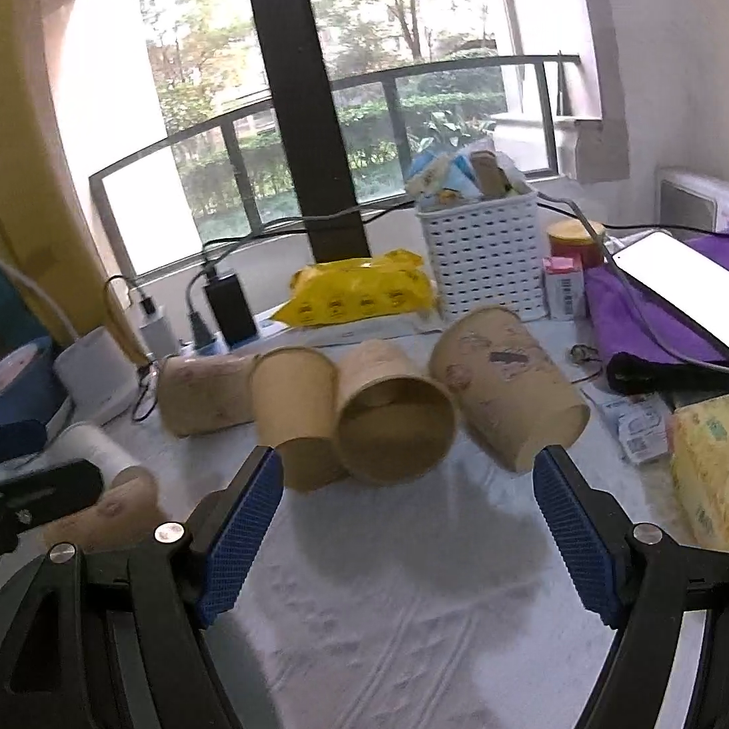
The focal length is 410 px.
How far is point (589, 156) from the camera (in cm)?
169.4
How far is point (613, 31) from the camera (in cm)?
136.0
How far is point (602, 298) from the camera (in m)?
0.294
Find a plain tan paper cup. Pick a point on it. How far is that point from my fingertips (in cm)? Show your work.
Where the fingertips would meet: at (411, 454), depth ≈ 12.9 cm
Plain tan paper cup: at (501, 377), depth ≈ 21.3 cm
Ahead = object depth - fingertip depth = 21.3 - 12.9 = 8.4 cm
Right of the fingertips ≈ 4.8 cm
Down from the fingertips ≈ -1.7 cm
Total distance = √(ahead² + right² + down²) = √(8.4² + 4.8² + (-1.7)²) = 9.8 cm
